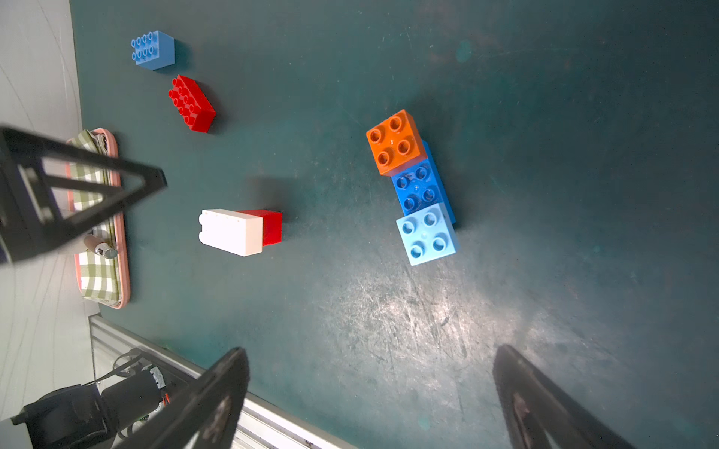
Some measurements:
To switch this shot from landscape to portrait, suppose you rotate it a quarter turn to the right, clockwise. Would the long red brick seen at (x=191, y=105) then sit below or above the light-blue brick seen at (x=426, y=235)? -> above
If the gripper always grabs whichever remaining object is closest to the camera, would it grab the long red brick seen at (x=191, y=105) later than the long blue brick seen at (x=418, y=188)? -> yes
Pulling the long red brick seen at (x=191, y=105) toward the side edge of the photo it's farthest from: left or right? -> right
